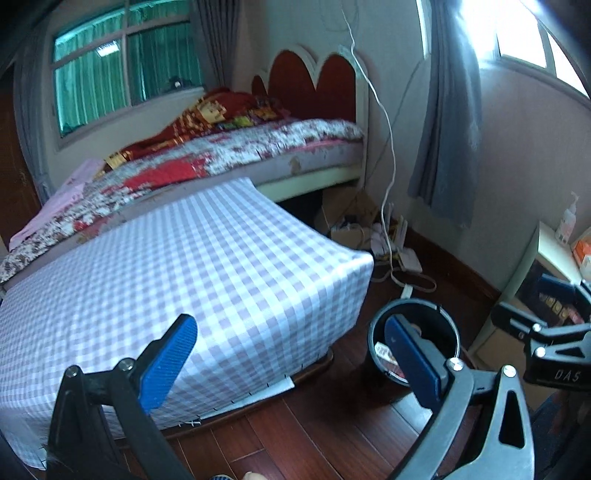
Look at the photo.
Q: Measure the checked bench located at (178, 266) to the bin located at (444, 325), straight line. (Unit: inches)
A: Roughly 24.7 in in a straight line.
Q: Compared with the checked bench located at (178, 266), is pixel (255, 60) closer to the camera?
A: no
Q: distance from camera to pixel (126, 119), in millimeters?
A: It's about 1359 mm away.
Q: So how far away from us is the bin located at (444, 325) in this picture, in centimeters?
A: That's 45.6 cm.
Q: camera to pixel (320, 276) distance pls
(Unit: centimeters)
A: It's about 33.8 cm away.
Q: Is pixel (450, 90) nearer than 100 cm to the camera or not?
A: yes
